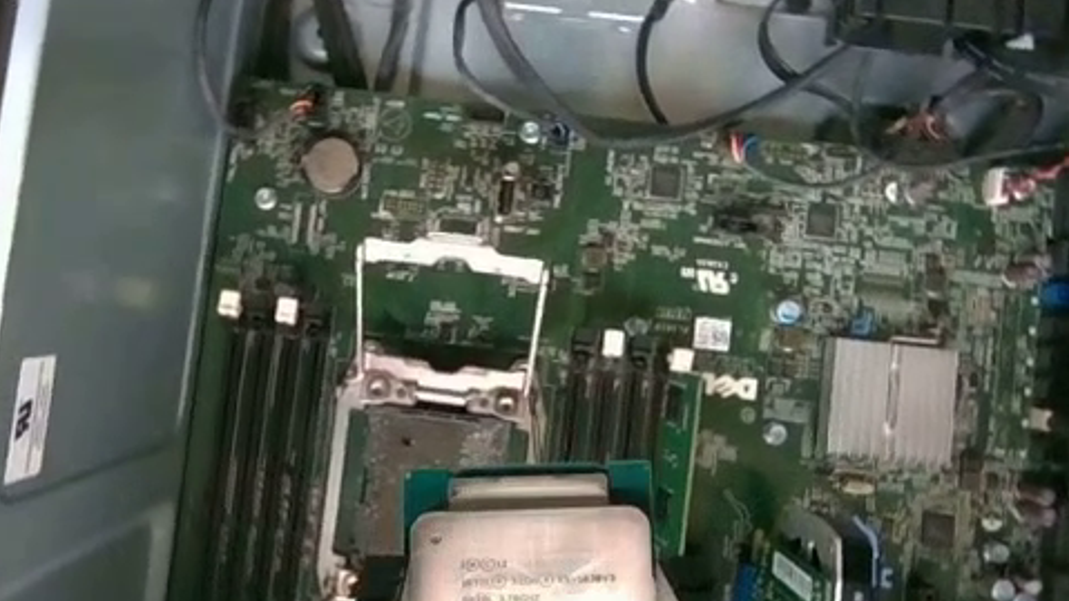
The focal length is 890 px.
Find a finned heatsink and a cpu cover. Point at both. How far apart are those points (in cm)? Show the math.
Finned heatsink: pixel (887, 401), depth ≈ 30.9 cm
Cpu cover: pixel (451, 300), depth ≈ 32.4 cm
Gap in the image plane ≈ 15.7 cm
Depth gap = 32.4 - 30.9 = 1.5 cm
Distance = √(gap in the image plane² + depth gap²) = √(15.7² + 1.5²) = 15.8 cm
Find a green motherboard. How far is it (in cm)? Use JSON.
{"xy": [757, 258], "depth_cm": 32.3}
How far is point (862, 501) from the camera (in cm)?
31.6
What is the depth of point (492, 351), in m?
0.323
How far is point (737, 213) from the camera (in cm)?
32.4
